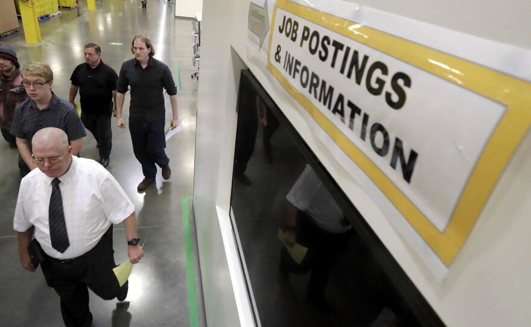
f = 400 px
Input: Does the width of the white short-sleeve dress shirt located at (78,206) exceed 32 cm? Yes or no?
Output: Yes
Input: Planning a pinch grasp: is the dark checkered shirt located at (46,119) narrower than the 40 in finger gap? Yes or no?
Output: Yes
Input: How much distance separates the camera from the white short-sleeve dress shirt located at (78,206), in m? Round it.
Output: About 2.08 m
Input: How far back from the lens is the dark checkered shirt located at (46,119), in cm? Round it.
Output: About 267 cm
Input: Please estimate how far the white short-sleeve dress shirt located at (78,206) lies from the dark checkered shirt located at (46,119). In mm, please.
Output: About 932 mm
